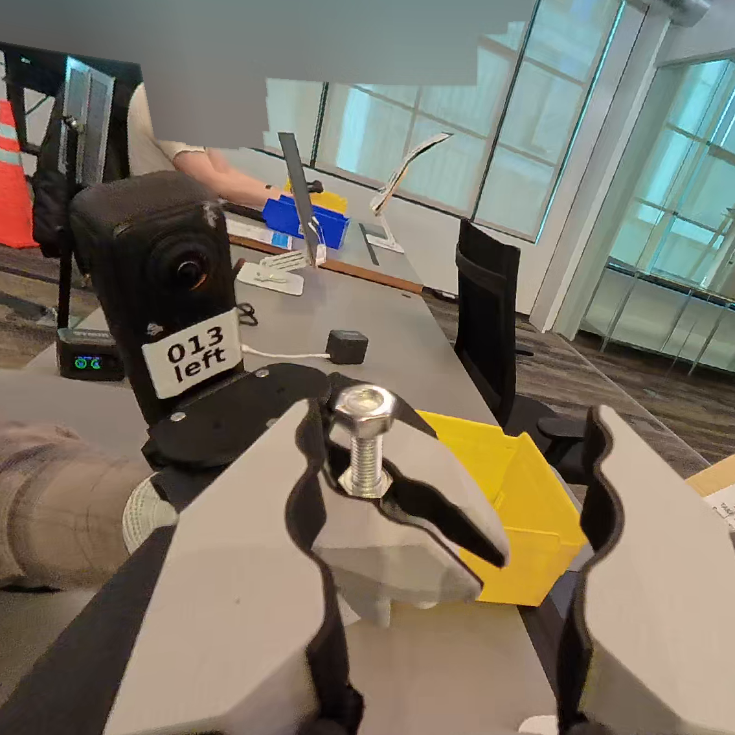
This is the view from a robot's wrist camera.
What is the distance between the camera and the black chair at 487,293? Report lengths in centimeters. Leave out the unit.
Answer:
133.6
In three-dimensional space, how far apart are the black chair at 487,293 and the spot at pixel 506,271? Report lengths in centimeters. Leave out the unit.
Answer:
13.6
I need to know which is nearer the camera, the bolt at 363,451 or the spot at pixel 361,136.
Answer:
bolt at 363,451
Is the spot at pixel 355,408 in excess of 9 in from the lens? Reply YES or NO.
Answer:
NO
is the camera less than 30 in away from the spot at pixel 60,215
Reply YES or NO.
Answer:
NO
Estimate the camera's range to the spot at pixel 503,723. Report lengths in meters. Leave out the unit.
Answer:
0.352
